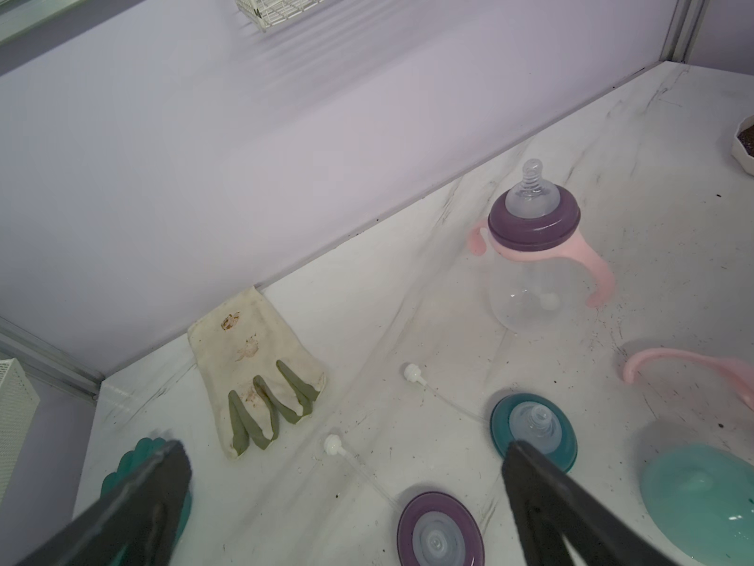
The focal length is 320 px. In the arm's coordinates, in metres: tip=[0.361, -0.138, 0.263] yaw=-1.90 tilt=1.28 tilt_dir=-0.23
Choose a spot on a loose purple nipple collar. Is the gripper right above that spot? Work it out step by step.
Loose purple nipple collar: pixel (439, 534)
Spot straight below the gripper: (447, 563)
Gap right in the image ≈ 0.001 m
Gap up in the image ≈ 0.014 m
Image right, in the arm's axes = (cos(yaw), sin(yaw)) = (cos(-1.90), sin(-1.90)) = (-0.323, -0.946)
Image up, in the arm's axes = (-sin(yaw), cos(yaw)) = (0.946, -0.323)
Move = gap right × image right + gap up × image up = 0.001 × (-0.323, -0.946) + 0.014 × (0.946, -0.323) = (0.013, -0.005) m
Goal = tip + move = (0.361, -0.138) + (0.013, -0.005) = (0.374, -0.143) m
Length of the move = √(0.013² + (-0.005)²) = 0.014 m
Lined up (within 0.02 m)? 0.014 < 0.02, so yes
